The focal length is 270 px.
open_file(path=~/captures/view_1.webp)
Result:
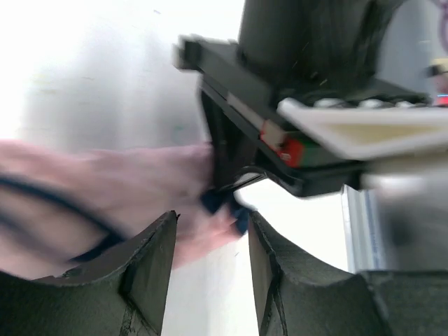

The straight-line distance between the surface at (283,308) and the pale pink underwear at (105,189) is 128 millimeters.
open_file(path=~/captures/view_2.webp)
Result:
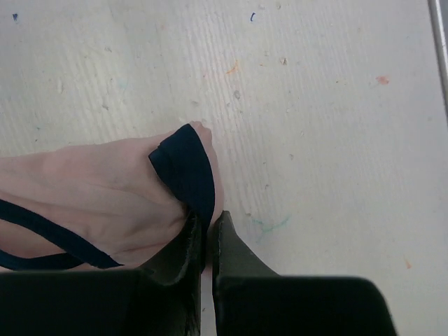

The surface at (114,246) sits 142 millimeters from the camera.
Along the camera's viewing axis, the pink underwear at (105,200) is 139 millimeters out.
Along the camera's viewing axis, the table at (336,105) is 174 millimeters out.
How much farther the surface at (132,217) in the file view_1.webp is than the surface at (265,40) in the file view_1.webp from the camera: 75 millimeters.
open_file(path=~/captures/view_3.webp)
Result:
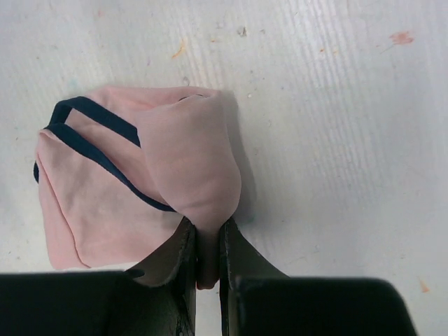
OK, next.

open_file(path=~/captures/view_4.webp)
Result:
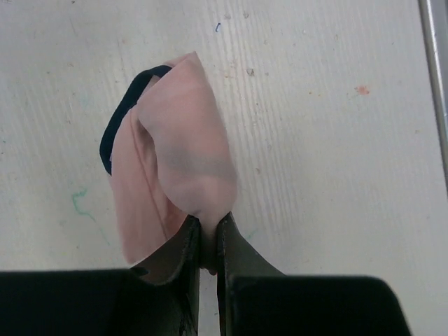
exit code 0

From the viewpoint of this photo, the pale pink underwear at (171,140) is 128 millimeters away.
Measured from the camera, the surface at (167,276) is 69 millimeters away.
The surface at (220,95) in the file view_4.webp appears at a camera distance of 155 millimeters.
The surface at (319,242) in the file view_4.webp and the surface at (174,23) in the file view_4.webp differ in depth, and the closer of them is the surface at (174,23) in the file view_4.webp.
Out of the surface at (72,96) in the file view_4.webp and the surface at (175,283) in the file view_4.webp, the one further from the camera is the surface at (72,96) in the file view_4.webp.
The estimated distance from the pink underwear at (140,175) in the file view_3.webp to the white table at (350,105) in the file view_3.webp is 111 millimeters.
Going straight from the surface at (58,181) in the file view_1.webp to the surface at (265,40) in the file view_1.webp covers 126 millimeters.
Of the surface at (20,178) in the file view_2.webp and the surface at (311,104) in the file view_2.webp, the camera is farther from the surface at (311,104) in the file view_2.webp.
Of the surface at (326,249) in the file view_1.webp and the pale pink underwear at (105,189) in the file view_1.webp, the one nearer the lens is the pale pink underwear at (105,189) in the file view_1.webp.
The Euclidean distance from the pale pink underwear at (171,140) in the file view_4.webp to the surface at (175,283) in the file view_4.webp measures 77 millimeters.
